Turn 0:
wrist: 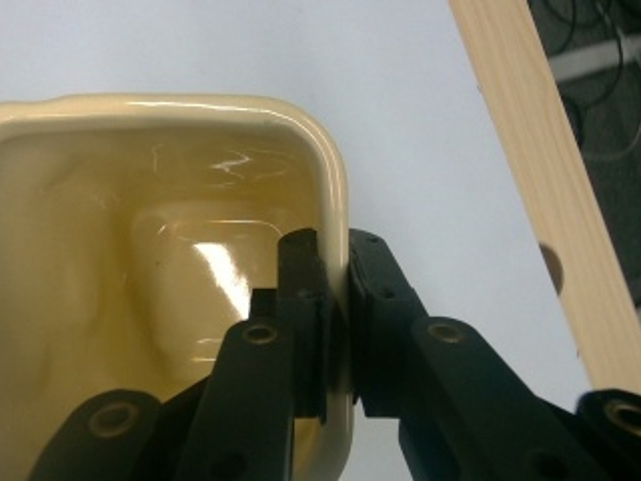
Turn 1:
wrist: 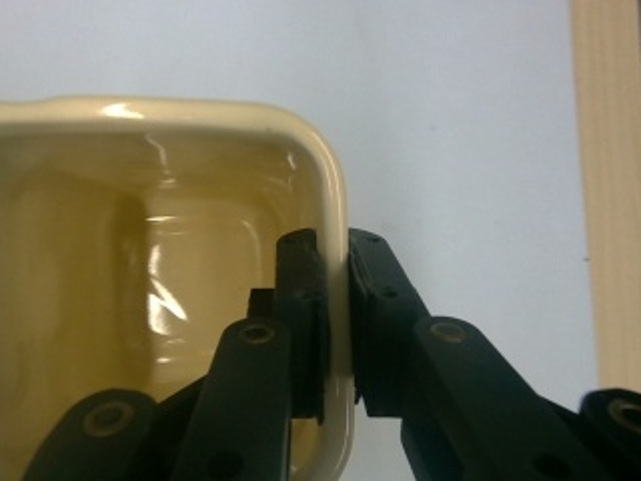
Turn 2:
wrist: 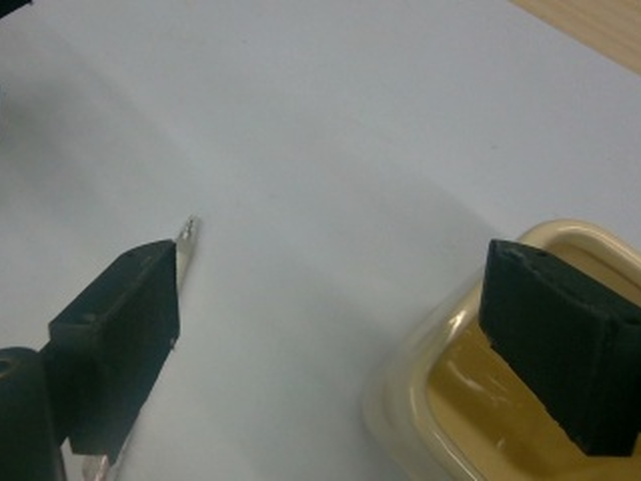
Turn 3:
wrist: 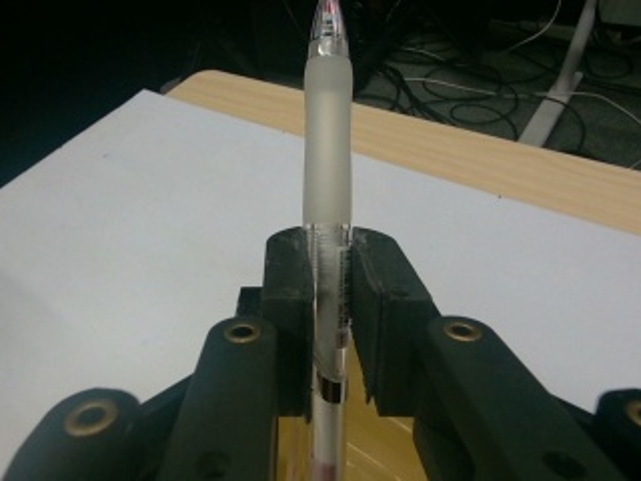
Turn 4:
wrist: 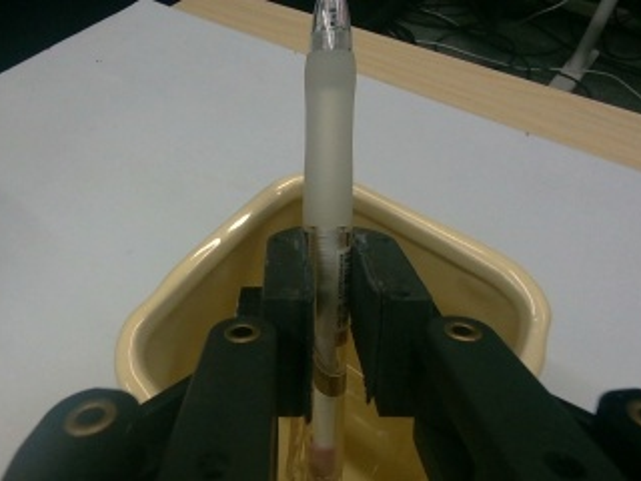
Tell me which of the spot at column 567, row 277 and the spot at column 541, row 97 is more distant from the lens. spot at column 541, row 97
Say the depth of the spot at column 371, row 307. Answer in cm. 8.2
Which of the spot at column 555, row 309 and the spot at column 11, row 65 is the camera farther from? spot at column 11, row 65
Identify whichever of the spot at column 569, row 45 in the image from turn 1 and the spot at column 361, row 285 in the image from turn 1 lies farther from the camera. spot at column 569, row 45 in the image from turn 1
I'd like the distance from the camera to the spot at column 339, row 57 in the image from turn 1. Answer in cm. 22.6
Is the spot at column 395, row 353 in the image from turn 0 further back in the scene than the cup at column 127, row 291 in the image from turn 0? No
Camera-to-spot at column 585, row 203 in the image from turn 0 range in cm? 36.3
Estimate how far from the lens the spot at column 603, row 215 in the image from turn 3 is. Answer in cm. 34.0
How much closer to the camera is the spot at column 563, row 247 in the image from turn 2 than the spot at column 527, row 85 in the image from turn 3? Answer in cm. 126.8
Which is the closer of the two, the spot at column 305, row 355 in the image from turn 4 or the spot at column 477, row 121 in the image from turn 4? spot at column 305, row 355 in the image from turn 4
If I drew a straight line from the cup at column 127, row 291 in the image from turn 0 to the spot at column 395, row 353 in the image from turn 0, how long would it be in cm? 14.7
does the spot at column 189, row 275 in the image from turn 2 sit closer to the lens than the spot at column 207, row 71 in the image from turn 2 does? Yes
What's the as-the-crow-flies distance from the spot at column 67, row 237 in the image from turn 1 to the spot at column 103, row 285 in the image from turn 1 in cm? 2.7
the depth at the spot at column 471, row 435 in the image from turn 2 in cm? 21.1
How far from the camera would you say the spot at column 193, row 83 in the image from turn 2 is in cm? 28.8
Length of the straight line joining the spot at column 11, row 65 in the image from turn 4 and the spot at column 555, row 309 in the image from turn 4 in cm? 52.5
